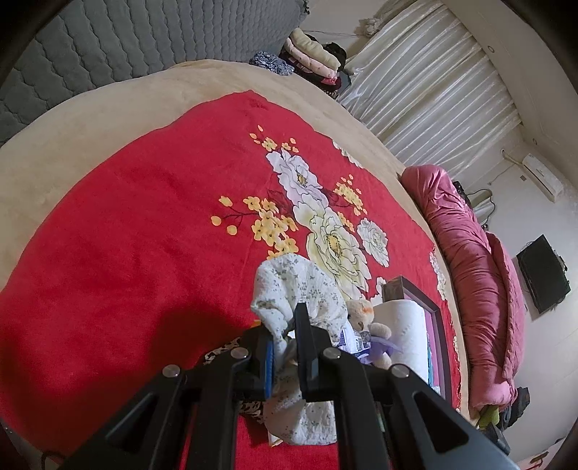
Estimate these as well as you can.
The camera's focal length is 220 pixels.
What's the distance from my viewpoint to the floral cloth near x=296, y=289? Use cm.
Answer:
about 11.7 centimetres
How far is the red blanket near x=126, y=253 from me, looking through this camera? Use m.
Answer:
about 0.155 metres
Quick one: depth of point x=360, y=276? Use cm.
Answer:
about 35.9 centimetres
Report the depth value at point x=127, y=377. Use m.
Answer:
about 0.109 metres
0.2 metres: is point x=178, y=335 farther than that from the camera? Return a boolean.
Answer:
false
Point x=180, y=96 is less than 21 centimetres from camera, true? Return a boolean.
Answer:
false
